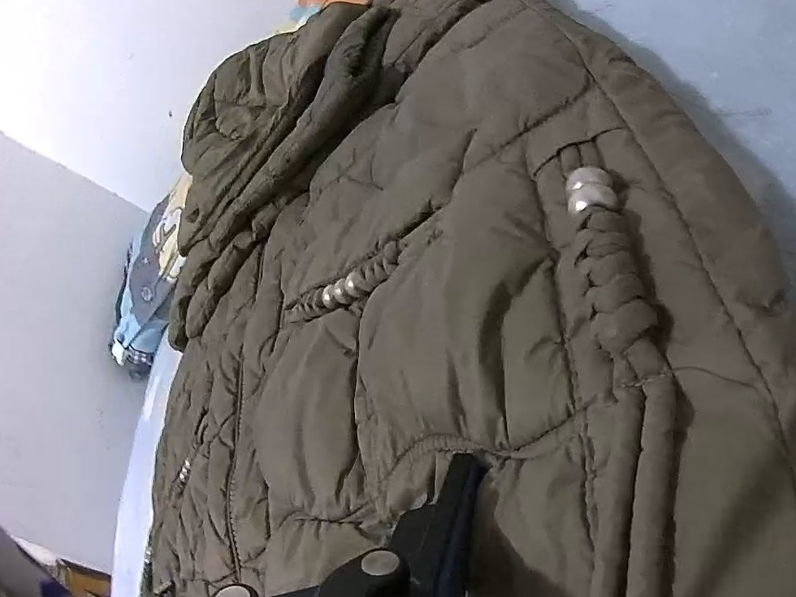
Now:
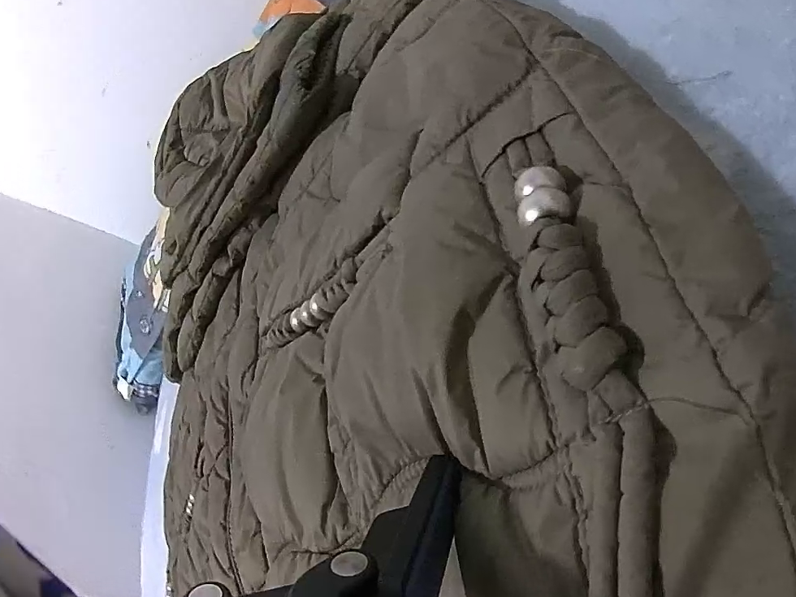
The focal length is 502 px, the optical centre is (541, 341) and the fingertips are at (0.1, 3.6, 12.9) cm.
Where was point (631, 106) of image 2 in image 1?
[677, 129]
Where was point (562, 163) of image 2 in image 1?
[611, 168]
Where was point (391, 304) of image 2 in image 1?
[436, 286]
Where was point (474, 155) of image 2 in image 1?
[528, 156]
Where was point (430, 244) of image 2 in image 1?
[482, 232]
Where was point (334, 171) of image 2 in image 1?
[377, 159]
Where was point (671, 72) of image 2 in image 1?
[714, 105]
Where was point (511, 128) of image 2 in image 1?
[566, 135]
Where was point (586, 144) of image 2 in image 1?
[636, 156]
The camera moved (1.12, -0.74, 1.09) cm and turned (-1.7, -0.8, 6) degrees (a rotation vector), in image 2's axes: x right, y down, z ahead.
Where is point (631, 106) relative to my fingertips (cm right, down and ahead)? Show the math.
Match in image 1: (677, 129)
Lens distortion: too large to triangulate
Estimated depth ~ 11.0 cm
Right of the camera ~ 2.2 cm
Down from the camera ~ -5.6 cm
From the fingertips = (right, down, depth) - fingertips = (2.2, -5.6, 11.0) - (0.1, 3.6, 12.9) = (2.1, -9.2, -1.9) cm
Would closing now pinch that exact spot? no
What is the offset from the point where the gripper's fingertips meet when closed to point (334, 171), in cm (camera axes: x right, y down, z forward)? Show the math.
Match in image 1: (377, 159)
Lens distortion: too large to triangulate
Estimated depth ~ 21.6 cm
Right of the camera ~ -9.9 cm
Down from the camera ~ -8.1 cm
From the fingertips = (right, down, depth) - fingertips = (-9.9, -8.1, 21.6) - (0.1, 3.6, 12.9) = (-10.0, -11.7, 8.7) cm
Would closing now pinch that exact spot? no
